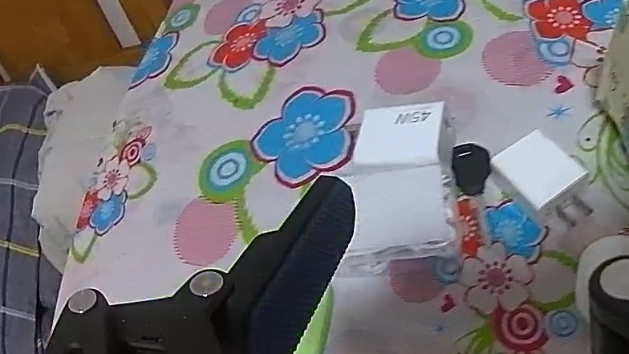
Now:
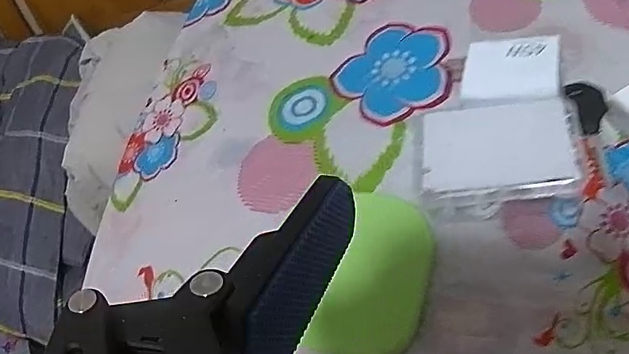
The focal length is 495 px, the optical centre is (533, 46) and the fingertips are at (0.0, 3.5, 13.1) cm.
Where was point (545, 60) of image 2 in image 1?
[428, 127]
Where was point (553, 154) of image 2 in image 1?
[428, 219]
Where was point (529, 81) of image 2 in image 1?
[413, 148]
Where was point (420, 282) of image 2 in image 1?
[320, 328]
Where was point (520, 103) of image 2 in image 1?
[403, 169]
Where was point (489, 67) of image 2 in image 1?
[379, 134]
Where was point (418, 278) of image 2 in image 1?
[319, 325]
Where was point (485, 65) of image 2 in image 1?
[376, 132]
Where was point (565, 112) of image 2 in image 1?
[443, 178]
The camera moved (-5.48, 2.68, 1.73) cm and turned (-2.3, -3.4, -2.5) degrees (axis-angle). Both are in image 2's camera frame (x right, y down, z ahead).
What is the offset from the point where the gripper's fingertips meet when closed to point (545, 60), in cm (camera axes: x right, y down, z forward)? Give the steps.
Match in image 1: (428, 127)
Lens distortion: small
Without the rotation = (428, 127) rotated by (2.3, 3.4, 2.5) degrees = (456, 102)
Shift in x = 456 − 545 = -89 px
Pixels from centre = 456 − 533 = -77 px
Depth = (focal length × move right − pixels from centre × move ahead) ÷ shift = (495 × (-5.48) − (-77) × 1.73) ÷ (-89) = (-2712.6 − (-133.21)) ÷ (-89) = -2579.39 ÷ (-89) = 29.0 cm
Right of the camera = (x − centre x) × depth ÷ focal length = (545 − 533) × 29.0 ÷ 495 = 0.7 cm
Down from the camera = (y − centre y) × depth ÷ focal length = (60 − 46) × 29.0 ÷ 495 = 0.8 cm
Offset = (right, down, depth) − fingertips = (0.7, 0.8, 29.0) − (0.0, 3.5, 13.1) = (0.7, -2.7, 15.9) cm
Between the fingers? no
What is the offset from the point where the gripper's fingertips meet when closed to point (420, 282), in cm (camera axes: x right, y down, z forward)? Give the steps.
Match in image 1: (320, 328)
Lens distortion: too large to triangulate
Depth ≈ 20.9 cm
Right of the camera ≈ -5.3 cm
Down from the camera ≈ 11.1 cm
Offset = (right, down, depth) − fingertips = (-5.3, 11.1, 20.9) − (0.0, 3.5, 13.1) = (-5.3, 7.6, 7.8) cm
Between the fingers? no
